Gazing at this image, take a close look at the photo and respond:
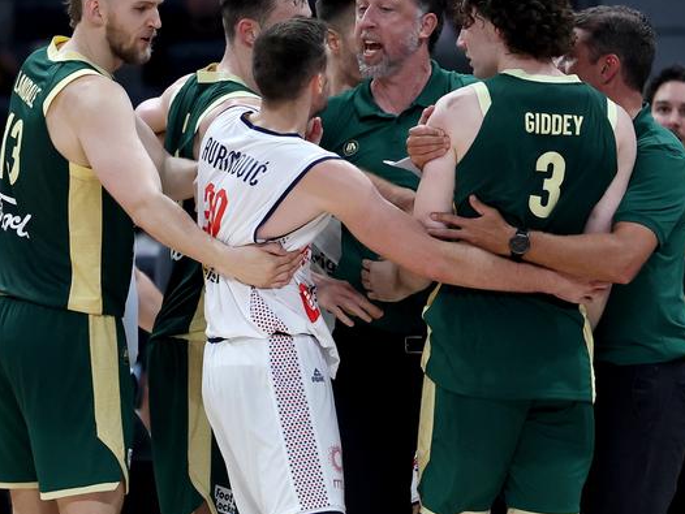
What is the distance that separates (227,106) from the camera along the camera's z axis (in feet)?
35.9

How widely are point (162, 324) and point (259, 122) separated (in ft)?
5.18

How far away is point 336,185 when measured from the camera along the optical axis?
983 centimetres

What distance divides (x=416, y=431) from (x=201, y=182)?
1635 millimetres

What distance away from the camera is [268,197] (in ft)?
32.5

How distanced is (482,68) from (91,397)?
1.65 meters

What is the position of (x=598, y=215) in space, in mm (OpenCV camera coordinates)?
(801, -131, 10223)

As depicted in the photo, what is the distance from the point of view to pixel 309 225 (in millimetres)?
10156

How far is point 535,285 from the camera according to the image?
388 inches

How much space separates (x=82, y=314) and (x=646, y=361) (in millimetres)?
1845

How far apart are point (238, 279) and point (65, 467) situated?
907mm

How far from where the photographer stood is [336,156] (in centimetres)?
996

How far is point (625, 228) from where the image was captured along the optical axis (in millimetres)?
10153

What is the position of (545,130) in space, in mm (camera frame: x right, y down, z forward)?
(604, -377, 9739)

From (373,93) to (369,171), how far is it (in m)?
0.44

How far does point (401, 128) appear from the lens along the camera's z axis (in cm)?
1147

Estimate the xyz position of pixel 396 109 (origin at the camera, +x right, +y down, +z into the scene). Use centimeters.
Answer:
(19, -52, 1164)

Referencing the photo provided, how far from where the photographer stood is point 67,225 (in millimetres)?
10573
